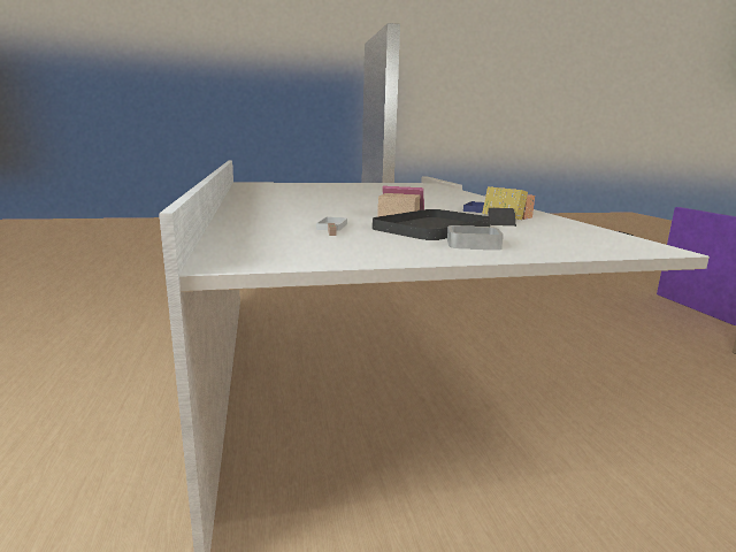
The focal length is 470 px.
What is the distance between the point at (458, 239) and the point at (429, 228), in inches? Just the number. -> 9.0
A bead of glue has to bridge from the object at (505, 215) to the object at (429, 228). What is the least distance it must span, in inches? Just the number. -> 0.7
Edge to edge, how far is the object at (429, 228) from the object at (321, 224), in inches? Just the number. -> 3.0
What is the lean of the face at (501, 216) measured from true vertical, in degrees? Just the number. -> 57
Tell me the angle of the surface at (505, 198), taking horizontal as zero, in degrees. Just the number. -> 78
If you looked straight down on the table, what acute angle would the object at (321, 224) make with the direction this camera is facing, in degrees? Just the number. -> 8
